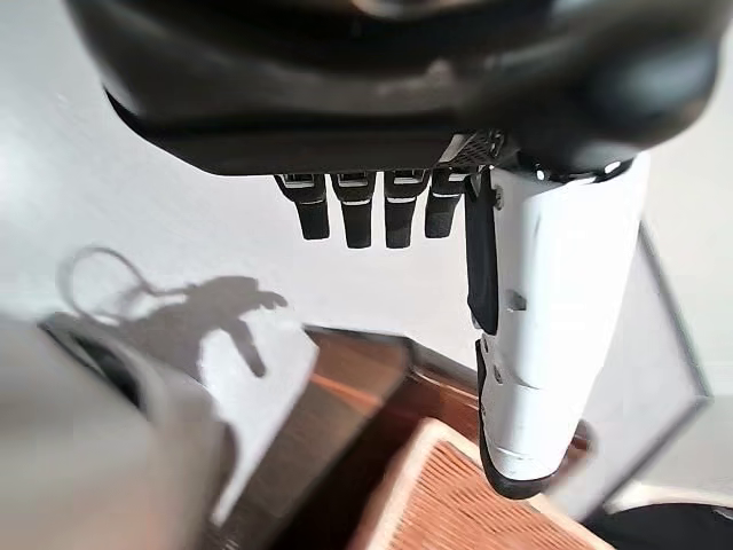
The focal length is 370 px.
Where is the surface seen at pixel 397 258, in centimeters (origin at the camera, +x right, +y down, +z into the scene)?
(4.6, -2.0, 75.1)

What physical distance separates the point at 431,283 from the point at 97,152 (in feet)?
1.982

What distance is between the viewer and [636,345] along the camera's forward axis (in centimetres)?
109.9

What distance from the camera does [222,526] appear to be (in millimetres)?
494

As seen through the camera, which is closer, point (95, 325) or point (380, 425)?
point (380, 425)

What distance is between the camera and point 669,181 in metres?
1.245

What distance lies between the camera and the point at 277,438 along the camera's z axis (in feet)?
1.816

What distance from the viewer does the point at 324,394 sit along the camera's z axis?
1.986 feet

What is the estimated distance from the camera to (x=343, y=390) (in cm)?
62.2

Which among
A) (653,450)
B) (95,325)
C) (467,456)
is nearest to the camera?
(467,456)

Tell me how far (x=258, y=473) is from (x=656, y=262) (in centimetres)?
142.2

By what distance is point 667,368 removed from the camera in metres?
1.150

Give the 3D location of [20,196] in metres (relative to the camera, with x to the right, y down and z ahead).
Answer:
(-0.460, -0.092, 0.478)

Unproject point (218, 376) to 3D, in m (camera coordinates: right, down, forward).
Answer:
(-0.227, 0.157, 0.537)

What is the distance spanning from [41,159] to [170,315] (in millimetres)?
268

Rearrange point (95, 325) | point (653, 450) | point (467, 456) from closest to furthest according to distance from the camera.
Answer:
1. point (467, 456)
2. point (95, 325)
3. point (653, 450)

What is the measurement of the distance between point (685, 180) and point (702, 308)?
0.429 m

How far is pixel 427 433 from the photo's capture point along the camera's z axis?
0.801 feet

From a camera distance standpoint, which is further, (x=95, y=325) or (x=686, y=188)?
(x=686, y=188)

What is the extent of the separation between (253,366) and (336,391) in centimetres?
14.2

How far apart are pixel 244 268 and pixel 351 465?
37.6 cm

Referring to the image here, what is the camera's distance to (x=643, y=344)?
1.119 meters

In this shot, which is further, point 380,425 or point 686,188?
point 686,188
